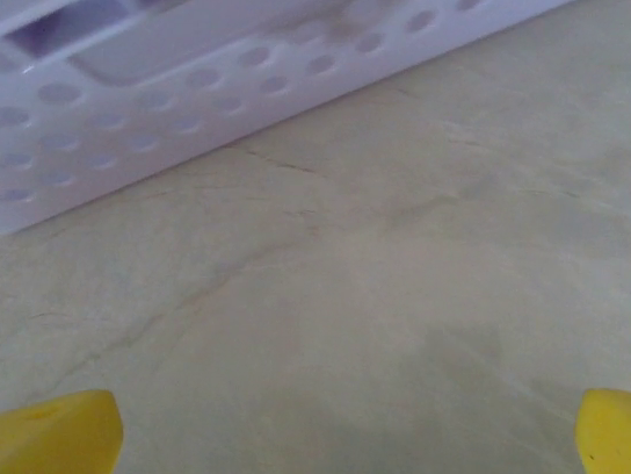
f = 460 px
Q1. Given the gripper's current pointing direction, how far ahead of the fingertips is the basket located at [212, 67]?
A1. around 0.054 m

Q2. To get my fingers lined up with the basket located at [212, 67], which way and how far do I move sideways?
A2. 0.034 m left

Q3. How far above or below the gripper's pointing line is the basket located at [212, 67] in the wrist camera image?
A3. 0.062 m up

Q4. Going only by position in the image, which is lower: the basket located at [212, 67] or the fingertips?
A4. the fingertips

